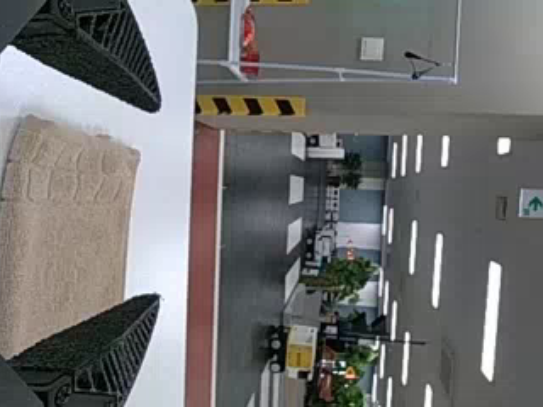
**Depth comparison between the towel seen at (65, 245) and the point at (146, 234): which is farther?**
the point at (146, 234)

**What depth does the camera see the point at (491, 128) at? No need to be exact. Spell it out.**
two hundred twenty centimetres

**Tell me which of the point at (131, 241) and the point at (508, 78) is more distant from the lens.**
the point at (508, 78)

